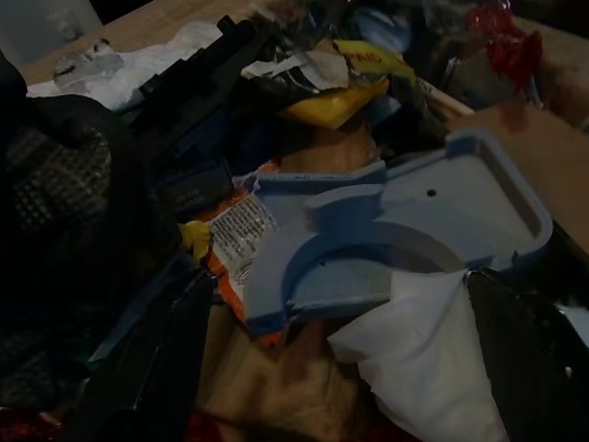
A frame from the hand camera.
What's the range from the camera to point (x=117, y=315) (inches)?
Approximately 6.6 in.
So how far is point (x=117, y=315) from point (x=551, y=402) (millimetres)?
About 146 mm, straight-line.
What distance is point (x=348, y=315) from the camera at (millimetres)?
About 118 mm from the camera.
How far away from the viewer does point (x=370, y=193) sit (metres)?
Close to 0.124 m.
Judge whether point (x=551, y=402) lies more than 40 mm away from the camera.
yes
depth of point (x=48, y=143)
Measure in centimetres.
It's roughly 14.0 cm from the lens.
